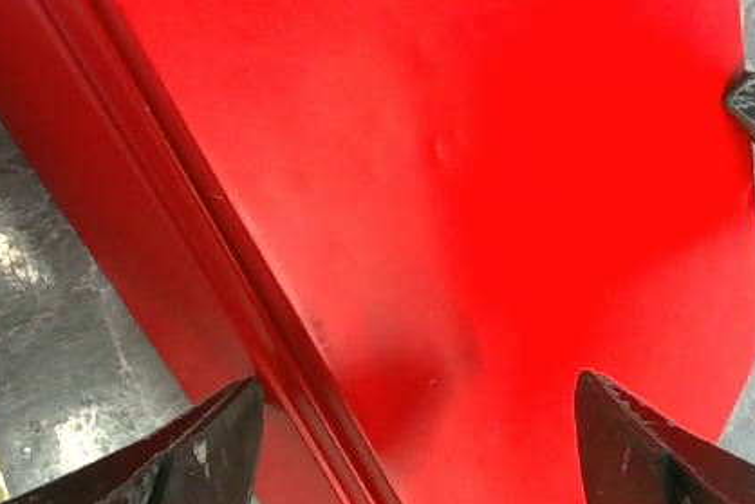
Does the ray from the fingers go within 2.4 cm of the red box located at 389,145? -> No.
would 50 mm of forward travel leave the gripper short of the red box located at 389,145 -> No.
